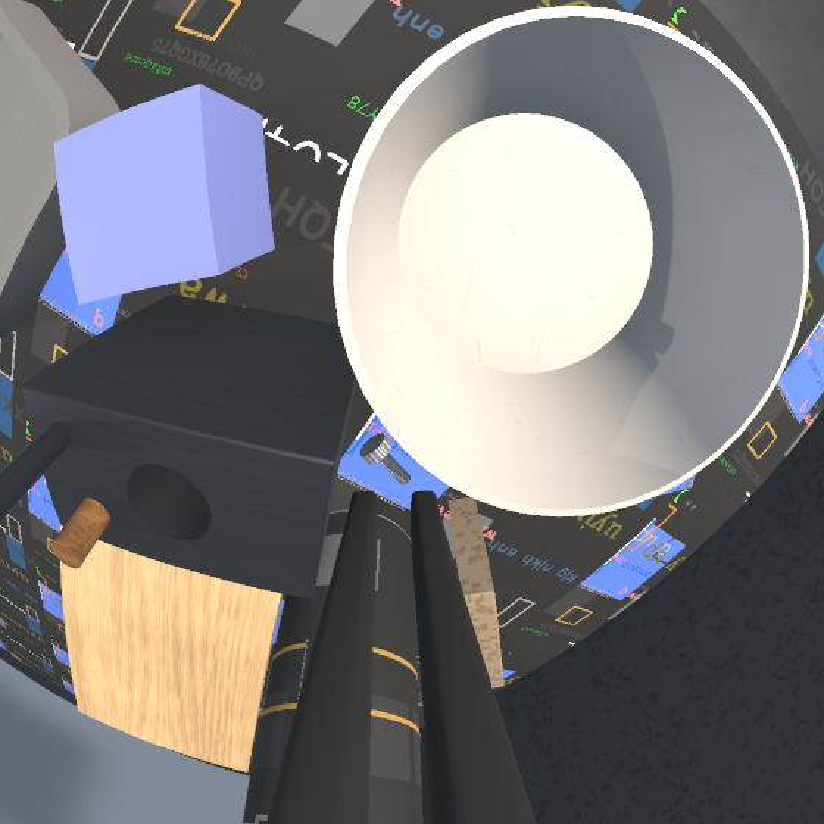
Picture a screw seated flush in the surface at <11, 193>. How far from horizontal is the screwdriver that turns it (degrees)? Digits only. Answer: 90
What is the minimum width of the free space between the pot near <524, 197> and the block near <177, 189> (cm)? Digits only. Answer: 3.1
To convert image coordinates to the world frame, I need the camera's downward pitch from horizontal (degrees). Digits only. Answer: 61
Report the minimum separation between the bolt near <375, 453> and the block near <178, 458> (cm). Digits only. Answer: 0.7
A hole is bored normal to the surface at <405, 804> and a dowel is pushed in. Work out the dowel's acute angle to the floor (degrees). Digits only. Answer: 0
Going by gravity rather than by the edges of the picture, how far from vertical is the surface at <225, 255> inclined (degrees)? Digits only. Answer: 0
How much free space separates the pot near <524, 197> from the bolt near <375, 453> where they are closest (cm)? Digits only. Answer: 3.6
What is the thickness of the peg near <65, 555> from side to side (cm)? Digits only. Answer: 0.9
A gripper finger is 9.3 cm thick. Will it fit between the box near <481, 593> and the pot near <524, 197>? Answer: Nope.
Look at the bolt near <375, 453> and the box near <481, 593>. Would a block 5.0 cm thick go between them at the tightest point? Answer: Nope.
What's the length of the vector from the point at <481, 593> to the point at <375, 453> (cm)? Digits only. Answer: 6.2
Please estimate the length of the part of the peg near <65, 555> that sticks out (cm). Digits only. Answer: 1.5
